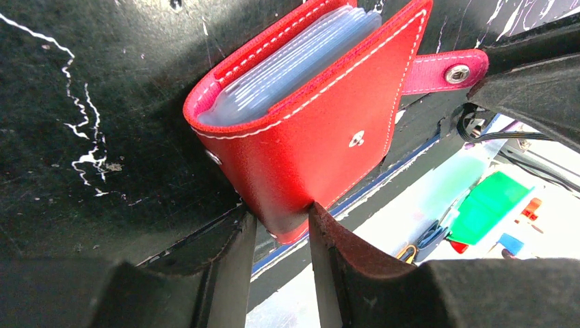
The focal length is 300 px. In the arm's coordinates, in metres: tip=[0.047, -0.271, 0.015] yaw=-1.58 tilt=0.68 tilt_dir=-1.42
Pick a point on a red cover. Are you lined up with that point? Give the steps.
Red cover: at (297, 155)
Where the gripper would land if lowered straight down: (279, 202)
Gap right in the image ≈ -0.012 m, ignoring height (the point only appears right of the landing spot because of the viewpoint)
Gap up in the image ≈ 0.055 m
Image right, in the arm's axes = (cos(yaw), sin(yaw)) = (cos(-1.58), sin(-1.58)) = (-0.009, -1.000)
Image up, in the arm's axes = (-sin(yaw), cos(yaw)) = (1.000, -0.009)
Move = gap right × image right + gap up × image up = -0.012 × (-0.009, -1.000) + 0.055 × (1.000, -0.009) = (0.055, 0.012) m
New position = tip + move = (0.047, -0.271) + (0.055, 0.012) = (0.102, -0.259) m
Distance to move = √(0.055² + 0.012²) = 0.056 m
Lined up (within 0.02 m)? 0.056 ≥ 0.02, so no
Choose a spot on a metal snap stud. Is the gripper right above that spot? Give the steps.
Metal snap stud: at (457, 72)
Where the gripper would land if lowered straight down: (279, 202)
Gap right in the image ≈ 0.071 m
Gap up in the image ≈ 0.061 m
Image right, in the arm's axes = (cos(yaw), sin(yaw)) = (cos(-1.58), sin(-1.58)) = (-0.009, -1.000)
Image up, in the arm's axes = (-sin(yaw), cos(yaw)) = (1.000, -0.009)
Move = gap right × image right + gap up × image up = 0.071 × (-0.009, -1.000) + 0.061 × (1.000, -0.009) = (0.060, -0.072) m
New position = tip + move = (0.047, -0.271) + (0.060, -0.072) = (0.107, -0.343) m
Distance to move = √(0.060² + (-0.072)²) = 0.094 m
Lined up (within 0.02 m)? 0.094 ≥ 0.02, so no
